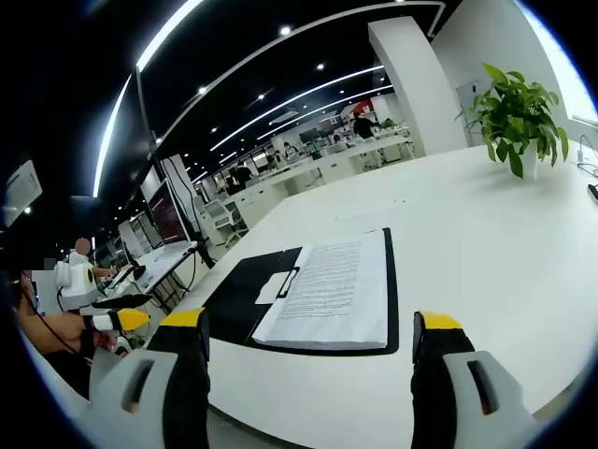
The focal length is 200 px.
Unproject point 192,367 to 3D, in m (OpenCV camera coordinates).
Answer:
(-0.062, 0.076, 0.074)

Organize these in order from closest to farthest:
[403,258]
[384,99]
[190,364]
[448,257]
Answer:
[190,364] < [448,257] < [403,258] < [384,99]

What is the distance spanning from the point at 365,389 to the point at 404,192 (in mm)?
606

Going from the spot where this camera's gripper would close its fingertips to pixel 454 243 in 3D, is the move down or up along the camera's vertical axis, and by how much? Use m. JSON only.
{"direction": "up", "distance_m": 0.033}

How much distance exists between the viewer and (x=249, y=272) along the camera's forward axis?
549 millimetres

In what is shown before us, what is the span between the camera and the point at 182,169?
399.3 centimetres

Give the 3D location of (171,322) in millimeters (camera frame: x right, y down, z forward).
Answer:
(-96, 66, 104)

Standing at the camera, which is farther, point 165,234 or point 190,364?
point 165,234

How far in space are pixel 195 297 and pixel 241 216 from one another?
2620 mm

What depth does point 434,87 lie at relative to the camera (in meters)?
1.715

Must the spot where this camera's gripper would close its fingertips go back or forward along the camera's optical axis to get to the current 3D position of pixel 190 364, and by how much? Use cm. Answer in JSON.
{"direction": "back", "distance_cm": 5.1}

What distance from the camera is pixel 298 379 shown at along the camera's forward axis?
0.209m

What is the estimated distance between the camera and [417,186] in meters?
0.607

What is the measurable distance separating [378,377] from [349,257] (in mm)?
260

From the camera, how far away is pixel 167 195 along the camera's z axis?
0.546m

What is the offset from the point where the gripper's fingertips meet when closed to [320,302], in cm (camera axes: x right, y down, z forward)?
(2.0, 6.4, 19.5)

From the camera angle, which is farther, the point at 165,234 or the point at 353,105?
the point at 353,105

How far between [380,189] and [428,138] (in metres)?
2.229

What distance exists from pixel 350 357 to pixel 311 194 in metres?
0.957

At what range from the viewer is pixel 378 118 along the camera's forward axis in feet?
17.916

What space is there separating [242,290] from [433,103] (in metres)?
2.962

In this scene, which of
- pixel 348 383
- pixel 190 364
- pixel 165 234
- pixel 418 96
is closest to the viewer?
pixel 190 364

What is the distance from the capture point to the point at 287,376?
21.8 cm

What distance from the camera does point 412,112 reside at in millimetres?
2054

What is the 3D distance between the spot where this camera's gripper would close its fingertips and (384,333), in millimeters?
150

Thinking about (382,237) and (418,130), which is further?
(418,130)

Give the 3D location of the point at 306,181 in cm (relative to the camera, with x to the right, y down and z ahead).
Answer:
(-1.8, -95.8, 397.2)
